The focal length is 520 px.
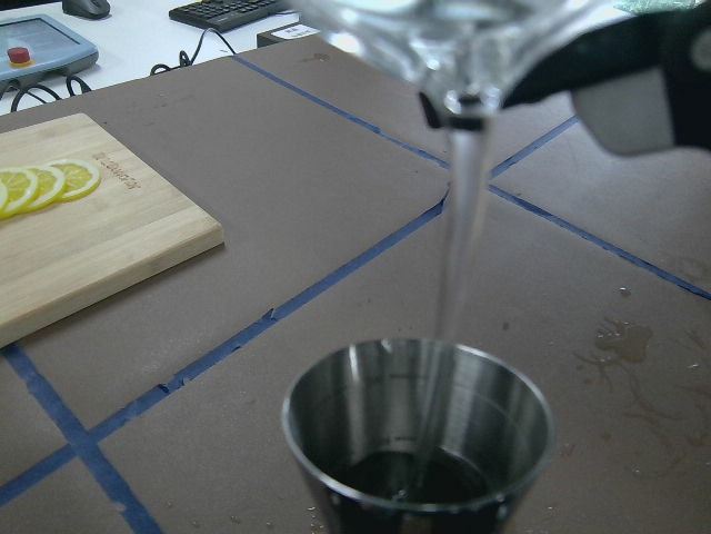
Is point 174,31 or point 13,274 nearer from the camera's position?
point 13,274

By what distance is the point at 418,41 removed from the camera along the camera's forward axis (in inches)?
3.00

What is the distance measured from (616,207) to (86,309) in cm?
46.0

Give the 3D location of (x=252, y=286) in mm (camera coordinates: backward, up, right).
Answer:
(-373, -12, -75)

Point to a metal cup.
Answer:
(416, 439)

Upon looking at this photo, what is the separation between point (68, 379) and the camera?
0.995 feet

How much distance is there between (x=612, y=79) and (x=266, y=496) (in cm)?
24.7

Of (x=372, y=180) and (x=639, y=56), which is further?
(x=372, y=180)

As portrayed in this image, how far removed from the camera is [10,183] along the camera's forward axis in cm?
39.5

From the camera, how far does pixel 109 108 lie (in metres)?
0.555

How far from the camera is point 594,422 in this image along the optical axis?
1.018 feet

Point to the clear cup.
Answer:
[443, 45]

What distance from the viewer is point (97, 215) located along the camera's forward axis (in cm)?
39.1

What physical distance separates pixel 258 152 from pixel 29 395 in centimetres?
30.2

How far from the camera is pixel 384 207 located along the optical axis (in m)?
0.461

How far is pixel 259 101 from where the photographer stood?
1.961 feet

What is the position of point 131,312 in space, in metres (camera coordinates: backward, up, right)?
(-0.346, -0.028, -0.150)

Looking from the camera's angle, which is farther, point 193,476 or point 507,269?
point 507,269
